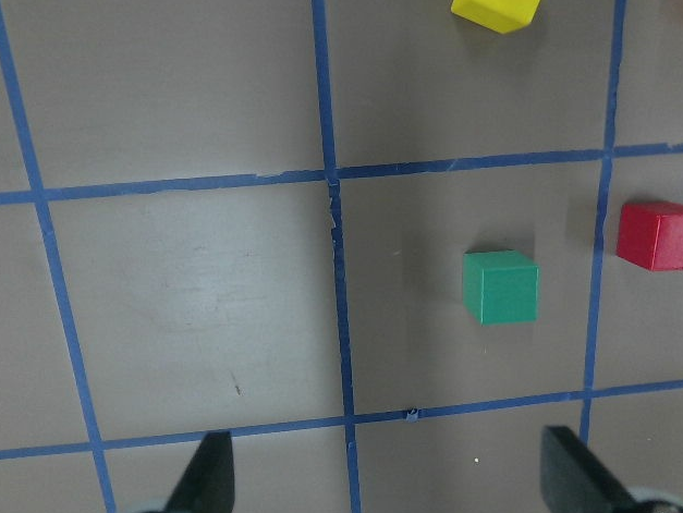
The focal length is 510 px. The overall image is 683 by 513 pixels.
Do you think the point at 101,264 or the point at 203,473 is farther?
the point at 101,264

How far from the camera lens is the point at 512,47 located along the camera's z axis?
40.9 cm

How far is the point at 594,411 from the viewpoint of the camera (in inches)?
20.11

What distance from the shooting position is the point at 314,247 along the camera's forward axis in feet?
1.448

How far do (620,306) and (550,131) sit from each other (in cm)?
18.5

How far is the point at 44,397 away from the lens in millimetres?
460

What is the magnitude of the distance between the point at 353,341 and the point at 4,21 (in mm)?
377

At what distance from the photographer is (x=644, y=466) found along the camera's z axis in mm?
535

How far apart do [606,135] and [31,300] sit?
51.5 centimetres

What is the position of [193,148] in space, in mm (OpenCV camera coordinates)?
(-120, -88, 411)

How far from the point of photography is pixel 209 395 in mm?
472

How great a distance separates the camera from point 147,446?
18.96 inches

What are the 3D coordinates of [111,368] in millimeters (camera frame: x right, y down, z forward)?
(-208, 102, 457)

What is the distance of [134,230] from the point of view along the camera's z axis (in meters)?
0.425

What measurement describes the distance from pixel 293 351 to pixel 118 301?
16.0 cm

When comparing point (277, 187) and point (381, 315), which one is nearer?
point (277, 187)

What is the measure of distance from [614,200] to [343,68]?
267mm

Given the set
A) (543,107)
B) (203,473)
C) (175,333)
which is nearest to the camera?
(203,473)

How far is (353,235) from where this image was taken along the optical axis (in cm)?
44.1

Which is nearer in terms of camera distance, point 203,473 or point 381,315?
point 203,473

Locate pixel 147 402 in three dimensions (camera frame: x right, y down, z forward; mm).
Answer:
(-180, 136, 469)

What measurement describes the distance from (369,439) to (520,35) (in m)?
0.389

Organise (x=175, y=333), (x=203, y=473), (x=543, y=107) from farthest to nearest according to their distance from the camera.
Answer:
(x=175, y=333) > (x=543, y=107) > (x=203, y=473)
